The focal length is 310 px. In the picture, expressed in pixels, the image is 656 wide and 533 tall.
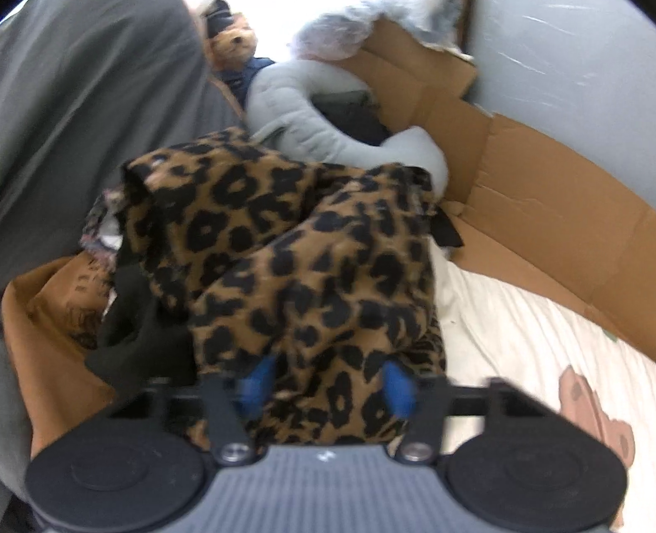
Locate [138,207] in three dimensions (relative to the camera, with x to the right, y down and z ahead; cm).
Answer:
(-11.7, -3.8, 16.1)

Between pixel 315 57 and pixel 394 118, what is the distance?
0.566ft

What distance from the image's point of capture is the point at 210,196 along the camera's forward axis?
0.163 m

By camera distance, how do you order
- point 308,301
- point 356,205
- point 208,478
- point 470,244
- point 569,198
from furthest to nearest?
point 470,244 > point 569,198 > point 356,205 > point 308,301 > point 208,478

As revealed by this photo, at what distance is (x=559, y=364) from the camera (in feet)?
1.010

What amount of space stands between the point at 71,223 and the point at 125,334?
6.88 inches

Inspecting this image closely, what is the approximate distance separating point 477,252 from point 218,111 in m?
0.450

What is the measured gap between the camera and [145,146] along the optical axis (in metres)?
0.273

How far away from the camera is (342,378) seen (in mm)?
147

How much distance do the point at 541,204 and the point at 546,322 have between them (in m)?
0.196

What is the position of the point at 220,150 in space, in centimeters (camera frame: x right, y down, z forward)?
(-6.7, -7.3, 17.4)

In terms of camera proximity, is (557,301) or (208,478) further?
(557,301)

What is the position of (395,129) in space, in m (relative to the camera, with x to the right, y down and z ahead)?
(0.116, -0.241, 0.490)

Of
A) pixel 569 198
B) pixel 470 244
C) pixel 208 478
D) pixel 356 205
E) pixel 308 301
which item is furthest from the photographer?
pixel 470 244

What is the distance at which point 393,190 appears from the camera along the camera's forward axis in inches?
7.52

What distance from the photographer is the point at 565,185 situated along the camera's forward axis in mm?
361

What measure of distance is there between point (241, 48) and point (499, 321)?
52.5 centimetres

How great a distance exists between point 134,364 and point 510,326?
1.350 feet

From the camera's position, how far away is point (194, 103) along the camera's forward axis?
0.990ft

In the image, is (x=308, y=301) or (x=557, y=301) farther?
(x=557, y=301)

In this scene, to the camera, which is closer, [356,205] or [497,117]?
[356,205]

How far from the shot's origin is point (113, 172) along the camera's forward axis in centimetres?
25.6

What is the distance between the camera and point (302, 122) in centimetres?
34.2
